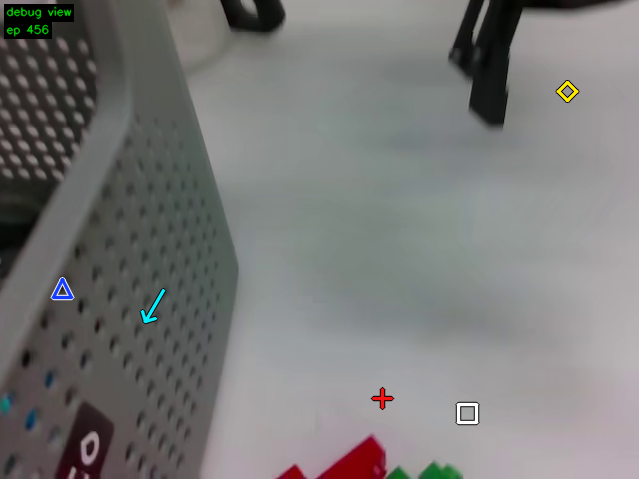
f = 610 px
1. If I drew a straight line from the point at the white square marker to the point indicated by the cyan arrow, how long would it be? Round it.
15 centimetres
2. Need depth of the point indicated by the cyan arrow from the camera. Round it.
19 centimetres
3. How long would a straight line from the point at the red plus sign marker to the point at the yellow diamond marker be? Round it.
24 centimetres
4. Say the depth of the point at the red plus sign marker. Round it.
27 centimetres
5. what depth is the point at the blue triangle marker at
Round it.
15 centimetres
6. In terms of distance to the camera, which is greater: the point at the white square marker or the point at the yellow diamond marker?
The point at the yellow diamond marker
